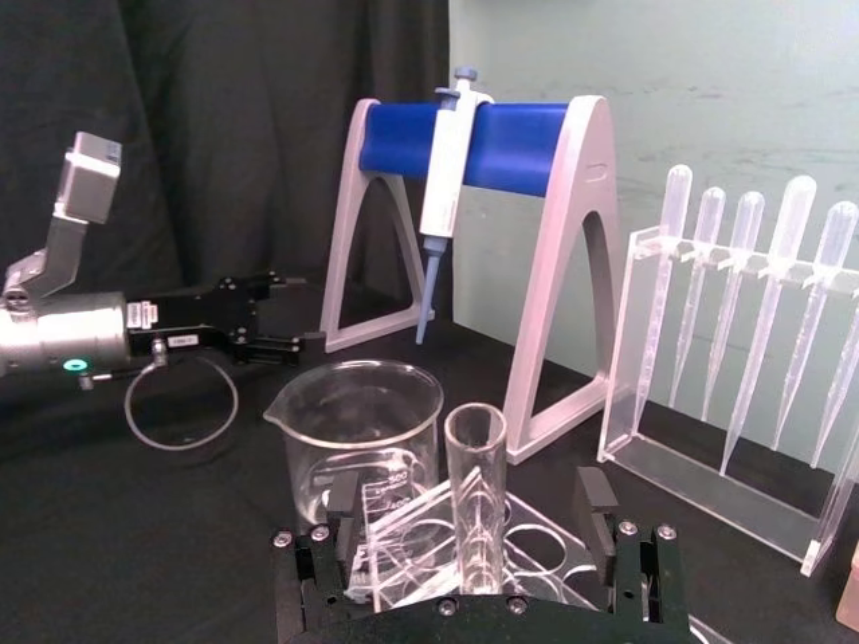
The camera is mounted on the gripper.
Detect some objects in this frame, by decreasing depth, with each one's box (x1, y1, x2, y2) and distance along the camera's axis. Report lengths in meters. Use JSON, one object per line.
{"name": "blue and white pipette", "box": [416, 67, 493, 345], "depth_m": 0.427}
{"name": "clear acrylic tube rack", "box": [599, 227, 859, 576], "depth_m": 0.391}
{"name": "clear glass beaker", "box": [263, 361, 443, 529], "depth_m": 0.353}
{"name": "clear pipette rack", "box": [599, 227, 859, 576], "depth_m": 0.346}
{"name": "clear plastic transfer pipette", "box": [634, 165, 693, 427], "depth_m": 0.336}
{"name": "clear plastic transfer pipette", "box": [668, 186, 726, 408], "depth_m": 0.330}
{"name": "clear plastic transfer pipette", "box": [702, 192, 765, 421], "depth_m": 0.309}
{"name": "clear plastic transfer pipette", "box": [719, 176, 816, 475], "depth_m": 0.292}
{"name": "clear plastic transfer pipette", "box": [772, 201, 859, 449], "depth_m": 0.282}

